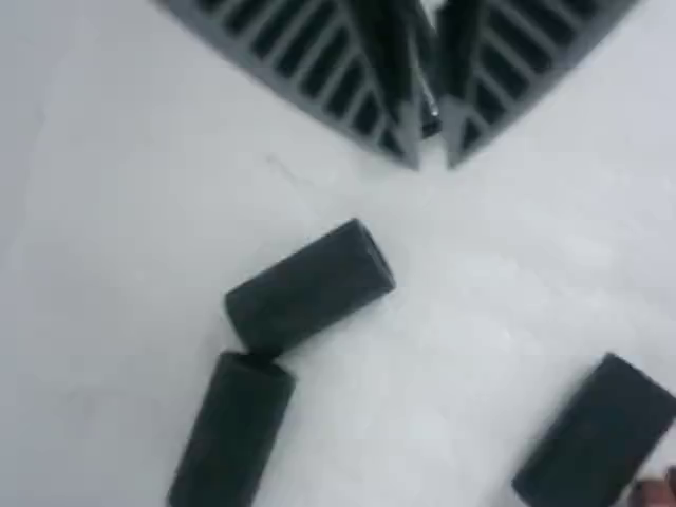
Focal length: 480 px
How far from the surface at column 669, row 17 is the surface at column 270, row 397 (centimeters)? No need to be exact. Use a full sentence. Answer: Going straight from the surface at column 270, row 397 to the surface at column 669, row 17 covers 24 centimeters.
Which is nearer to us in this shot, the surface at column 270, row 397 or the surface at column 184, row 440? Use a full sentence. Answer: Depth-wise, of the surface at column 270, row 397 and the surface at column 184, row 440, the nearer is the surface at column 270, row 397.
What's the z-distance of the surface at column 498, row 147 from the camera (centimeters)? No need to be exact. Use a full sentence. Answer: From the lens, the surface at column 498, row 147 is about 22 centimeters away.
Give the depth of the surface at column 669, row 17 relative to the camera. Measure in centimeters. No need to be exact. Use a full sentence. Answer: The camera sees the surface at column 669, row 17 at a depth of 21 centimeters.
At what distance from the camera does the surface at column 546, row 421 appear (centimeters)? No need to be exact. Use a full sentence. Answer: The camera's distance to the surface at column 546, row 421 comes out to 22 centimeters.
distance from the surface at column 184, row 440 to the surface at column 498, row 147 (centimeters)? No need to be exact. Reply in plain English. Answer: Straight-line distance, the surface at column 184, row 440 to the surface at column 498, row 147: 20 centimeters.
